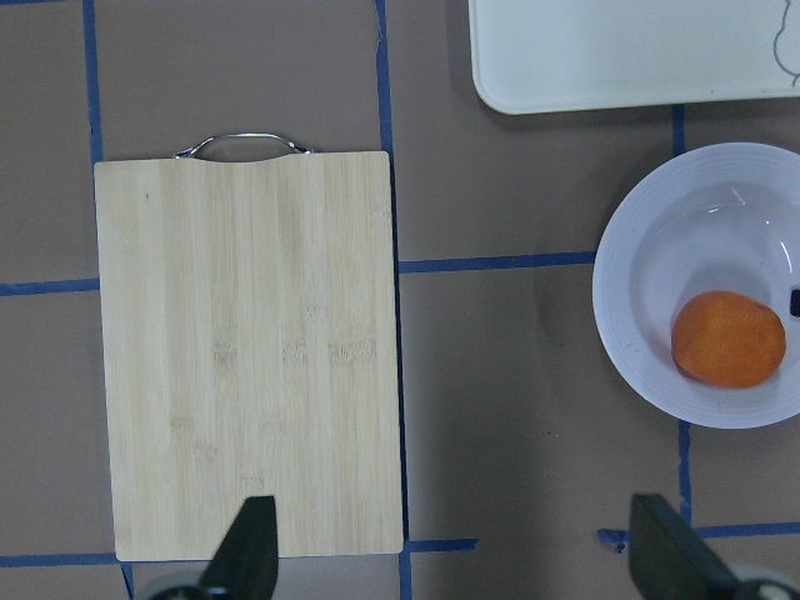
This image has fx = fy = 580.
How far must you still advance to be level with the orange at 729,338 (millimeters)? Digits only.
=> 265
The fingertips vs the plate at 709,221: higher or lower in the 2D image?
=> lower
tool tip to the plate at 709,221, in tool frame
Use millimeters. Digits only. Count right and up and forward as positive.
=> [+234, +87, +325]
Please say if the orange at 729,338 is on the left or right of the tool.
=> right
